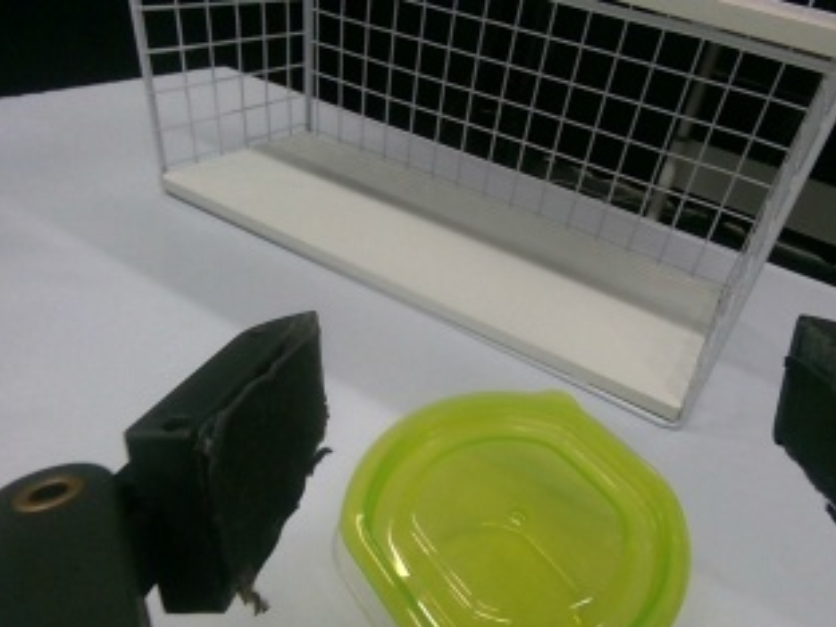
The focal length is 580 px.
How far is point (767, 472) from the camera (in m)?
0.30
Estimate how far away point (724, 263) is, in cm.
48.1
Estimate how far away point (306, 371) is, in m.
0.09
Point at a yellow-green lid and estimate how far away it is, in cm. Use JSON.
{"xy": [515, 521], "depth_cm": 18.4}
